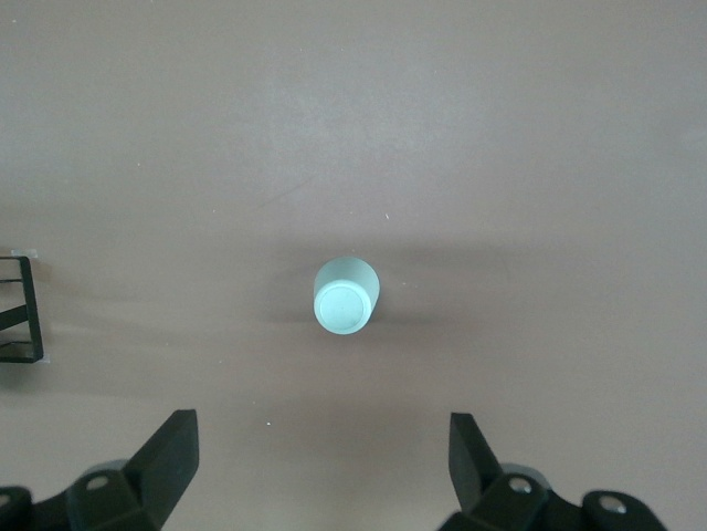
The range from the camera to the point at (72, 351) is 53.0 centimetres.
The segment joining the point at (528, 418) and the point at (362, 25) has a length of 49.4 centimetres.
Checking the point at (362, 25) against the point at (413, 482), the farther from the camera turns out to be the point at (413, 482).
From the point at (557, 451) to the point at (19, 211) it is 71.6 centimetres.
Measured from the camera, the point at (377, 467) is 54.8 centimetres away.
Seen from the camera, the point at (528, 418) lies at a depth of 52.8 centimetres.
